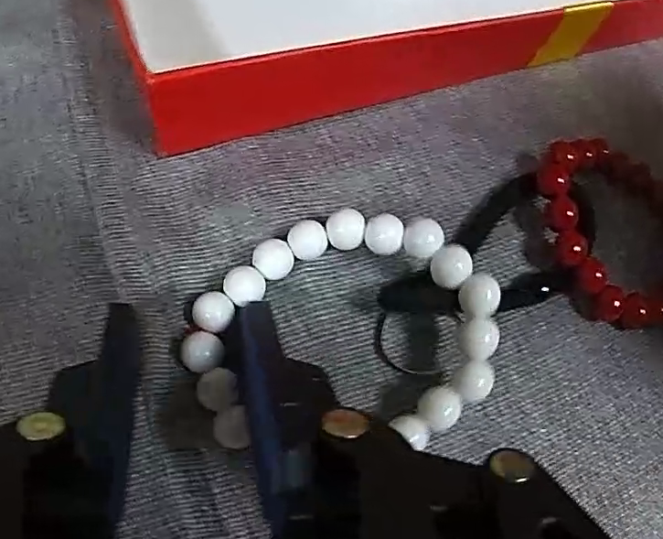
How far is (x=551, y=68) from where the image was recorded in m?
0.180

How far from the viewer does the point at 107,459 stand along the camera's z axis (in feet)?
0.245

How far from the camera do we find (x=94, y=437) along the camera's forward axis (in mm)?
77

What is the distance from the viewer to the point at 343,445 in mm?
81

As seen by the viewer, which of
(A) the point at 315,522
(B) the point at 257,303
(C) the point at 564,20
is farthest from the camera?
(C) the point at 564,20

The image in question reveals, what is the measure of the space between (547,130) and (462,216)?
0.047 m

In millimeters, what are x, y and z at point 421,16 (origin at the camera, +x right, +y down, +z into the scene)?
(34, -84, 179)

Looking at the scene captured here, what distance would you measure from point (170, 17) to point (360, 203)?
8.8 cm

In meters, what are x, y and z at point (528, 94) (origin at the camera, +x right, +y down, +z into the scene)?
(0.068, -0.054, 0.173)

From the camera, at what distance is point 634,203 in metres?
0.161

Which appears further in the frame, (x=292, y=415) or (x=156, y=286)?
(x=156, y=286)

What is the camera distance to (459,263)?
0.131m

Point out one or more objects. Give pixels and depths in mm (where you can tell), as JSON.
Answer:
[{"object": "red box", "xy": [412, 83], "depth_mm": 158}, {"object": "white bracelet", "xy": [367, 230]}]

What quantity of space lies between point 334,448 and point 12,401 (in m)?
0.082

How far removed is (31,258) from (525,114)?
0.502ft

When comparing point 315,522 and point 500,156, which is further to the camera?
point 500,156

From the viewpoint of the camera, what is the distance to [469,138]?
16.2 cm

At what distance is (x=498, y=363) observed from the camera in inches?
5.40
